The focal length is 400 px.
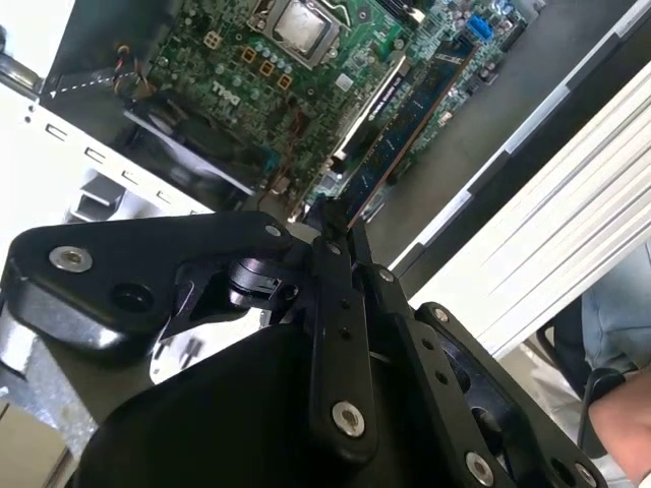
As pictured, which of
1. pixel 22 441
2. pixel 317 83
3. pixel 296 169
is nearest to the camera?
pixel 317 83

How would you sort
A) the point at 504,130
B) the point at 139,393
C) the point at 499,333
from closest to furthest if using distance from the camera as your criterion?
the point at 139,393 < the point at 504,130 < the point at 499,333

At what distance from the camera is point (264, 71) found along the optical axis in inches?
13.78

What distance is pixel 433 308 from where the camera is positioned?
0.377 ft

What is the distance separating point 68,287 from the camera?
6.5 centimetres

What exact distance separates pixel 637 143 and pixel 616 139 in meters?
0.024

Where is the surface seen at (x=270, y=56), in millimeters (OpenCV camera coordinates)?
(-47, -163, 348)

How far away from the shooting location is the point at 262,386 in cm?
7.2

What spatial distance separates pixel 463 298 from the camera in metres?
0.492

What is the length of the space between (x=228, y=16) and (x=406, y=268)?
0.835ft

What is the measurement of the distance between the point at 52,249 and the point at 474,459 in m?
0.080

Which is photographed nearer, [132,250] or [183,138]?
[132,250]

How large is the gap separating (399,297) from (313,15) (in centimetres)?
29.7

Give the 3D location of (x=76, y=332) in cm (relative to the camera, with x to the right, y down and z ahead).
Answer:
(-4.0, 1.5, 6.5)

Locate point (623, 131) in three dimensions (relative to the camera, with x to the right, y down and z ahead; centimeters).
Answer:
(29.9, -11.2, 39.8)

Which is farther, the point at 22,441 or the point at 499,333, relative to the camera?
the point at 22,441

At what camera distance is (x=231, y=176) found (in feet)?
0.833

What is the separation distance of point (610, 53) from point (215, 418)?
0.858 ft

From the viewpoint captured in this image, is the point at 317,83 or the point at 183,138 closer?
the point at 183,138

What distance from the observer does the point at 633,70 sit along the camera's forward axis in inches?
8.46

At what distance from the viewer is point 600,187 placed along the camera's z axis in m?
0.430

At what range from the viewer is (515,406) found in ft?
0.296

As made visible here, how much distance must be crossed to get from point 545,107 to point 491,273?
0.283m
